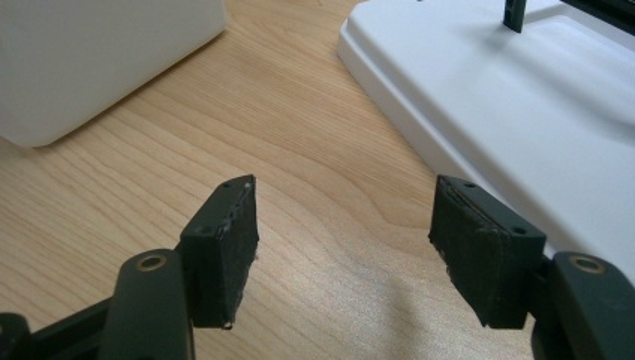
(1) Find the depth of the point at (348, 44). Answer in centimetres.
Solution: about 20.6 cm
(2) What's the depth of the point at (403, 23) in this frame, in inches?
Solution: about 7.8 in
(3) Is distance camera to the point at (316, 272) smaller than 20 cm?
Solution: yes
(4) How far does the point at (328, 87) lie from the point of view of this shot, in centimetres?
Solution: about 20.4 cm
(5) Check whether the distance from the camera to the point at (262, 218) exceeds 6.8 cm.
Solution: yes
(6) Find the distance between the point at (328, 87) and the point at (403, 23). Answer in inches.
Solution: about 2.3 in
